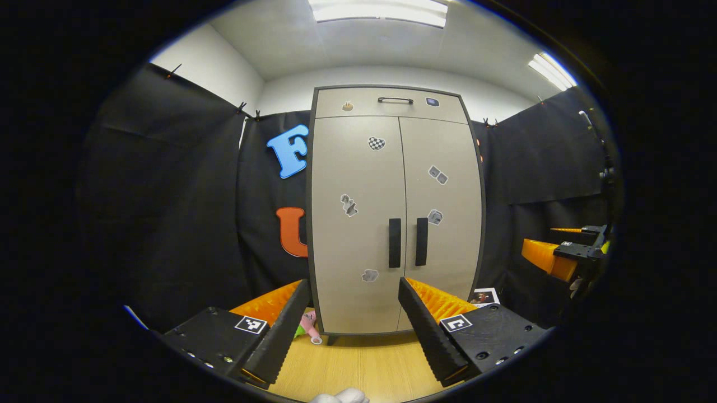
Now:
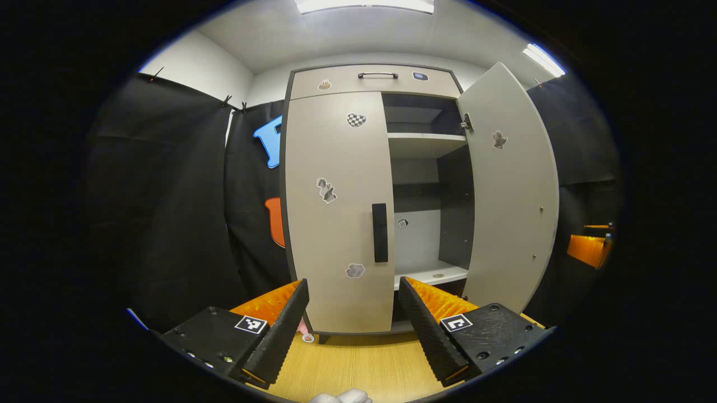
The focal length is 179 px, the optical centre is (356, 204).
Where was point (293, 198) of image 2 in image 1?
[318, 212]
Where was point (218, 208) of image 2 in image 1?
[229, 214]
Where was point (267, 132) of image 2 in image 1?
[280, 143]
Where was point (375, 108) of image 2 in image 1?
[392, 132]
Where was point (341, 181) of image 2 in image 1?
[362, 198]
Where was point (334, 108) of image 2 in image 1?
[356, 130]
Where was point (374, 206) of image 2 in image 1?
[390, 220]
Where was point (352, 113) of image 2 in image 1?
[372, 137]
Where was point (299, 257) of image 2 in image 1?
[319, 263]
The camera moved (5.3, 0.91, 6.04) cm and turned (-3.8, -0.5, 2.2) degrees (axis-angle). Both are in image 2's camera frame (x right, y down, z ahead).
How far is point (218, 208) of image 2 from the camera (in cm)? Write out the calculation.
In image 1: (229, 214)
Lens distortion: too large to triangulate
Depth by eye ≈ 74.8 cm
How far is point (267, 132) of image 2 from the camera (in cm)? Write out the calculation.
In image 1: (280, 143)
Lens distortion: too large to triangulate
Depth by eye ≈ 86.2 cm
